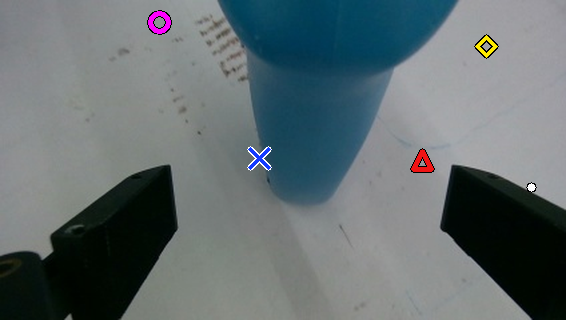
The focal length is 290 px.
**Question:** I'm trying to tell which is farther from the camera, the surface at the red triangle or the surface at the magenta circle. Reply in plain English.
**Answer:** Checking the surface at the red triangle against the surface at the magenta circle, the farther from the camera turns out to be the surface at the magenta circle.

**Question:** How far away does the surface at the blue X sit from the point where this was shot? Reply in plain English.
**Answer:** The surface at the blue X has a depth from the camera of 19.4 centimetres.

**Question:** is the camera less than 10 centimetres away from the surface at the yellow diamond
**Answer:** nope

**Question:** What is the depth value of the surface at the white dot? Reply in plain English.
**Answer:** Relative to the camera, the surface at the white dot sits at a depth of 18.0 centimetres.

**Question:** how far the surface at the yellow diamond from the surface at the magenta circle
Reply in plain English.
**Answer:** The actual distance between the surface at the yellow diamond and the surface at the magenta circle is close to 25.4 centimetres.

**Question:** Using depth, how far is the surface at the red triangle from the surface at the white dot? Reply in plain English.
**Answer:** The surface at the red triangle and the surface at the white dot sit about 6.7 centimetres from each other.

